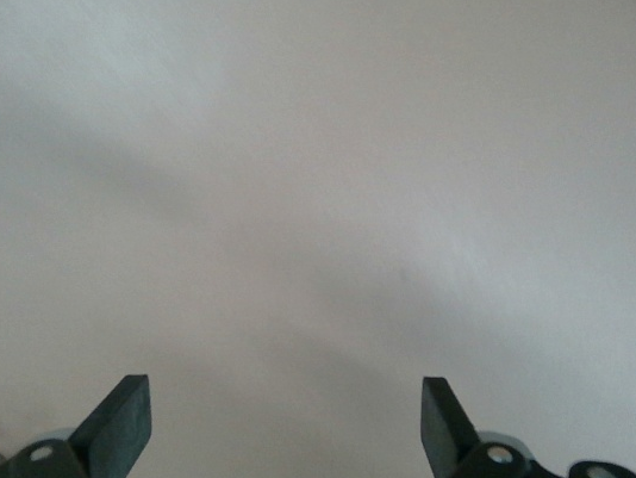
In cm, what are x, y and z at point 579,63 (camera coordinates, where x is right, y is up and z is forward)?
(20.6, 13.8, 35.9)

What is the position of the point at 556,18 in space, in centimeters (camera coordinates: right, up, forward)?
(18.4, 17.0, 35.1)

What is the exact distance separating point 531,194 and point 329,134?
172 mm

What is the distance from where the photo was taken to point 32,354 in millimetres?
343

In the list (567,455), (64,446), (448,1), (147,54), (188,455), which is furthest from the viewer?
(567,455)

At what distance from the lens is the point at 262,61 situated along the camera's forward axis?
1.076 feet

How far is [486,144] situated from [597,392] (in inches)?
9.65

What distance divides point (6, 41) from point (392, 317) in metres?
0.34

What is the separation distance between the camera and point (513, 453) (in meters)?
0.11

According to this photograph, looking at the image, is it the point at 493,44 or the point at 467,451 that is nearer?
the point at 467,451

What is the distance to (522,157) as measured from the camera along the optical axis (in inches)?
14.39

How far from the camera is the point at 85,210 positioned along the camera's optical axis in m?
0.33

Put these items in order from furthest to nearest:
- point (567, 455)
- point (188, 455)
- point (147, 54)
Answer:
point (567, 455) > point (188, 455) > point (147, 54)

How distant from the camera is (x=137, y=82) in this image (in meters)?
0.32

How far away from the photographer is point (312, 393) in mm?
377

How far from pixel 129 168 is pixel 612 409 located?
0.46m

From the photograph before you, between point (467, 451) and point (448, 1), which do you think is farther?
point (448, 1)

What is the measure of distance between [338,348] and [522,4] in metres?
0.30

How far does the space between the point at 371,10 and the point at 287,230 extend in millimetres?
173

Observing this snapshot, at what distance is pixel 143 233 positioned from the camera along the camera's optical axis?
338mm

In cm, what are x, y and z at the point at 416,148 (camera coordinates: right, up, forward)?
(7.5, 7.0, 35.3)

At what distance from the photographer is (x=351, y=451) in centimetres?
39.0

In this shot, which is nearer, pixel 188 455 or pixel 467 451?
pixel 467 451
